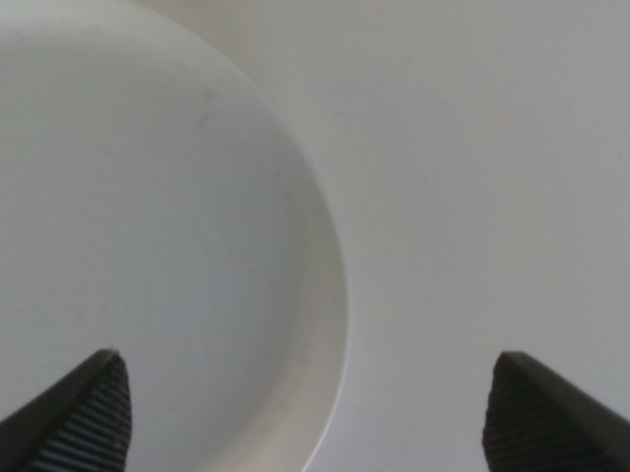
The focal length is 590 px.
Prompt: Work out how far the spot at (282, 422) is from the camera's viewpoint. (in inches) Reply in plain English.
Response: The camera sees the spot at (282, 422) at a depth of 7.6 inches.

Prompt: Please tell me the depth of the spot at (361, 230) as seen from the camera. (in inches) Reply in plain English.
Response: The image puts the spot at (361, 230) at a depth of 7.3 inches.

Prompt: What distance separates the spot at (457, 437) from the camera (inches)? Reply in plain English.
Response: The spot at (457, 437) lies at roughly 8.0 inches from the camera.

Prompt: Could you estimate how far the spot at (391, 202) is from the camera (inches)? Reply in plain English.
Response: The spot at (391, 202) appears at a camera distance of 7.3 inches.

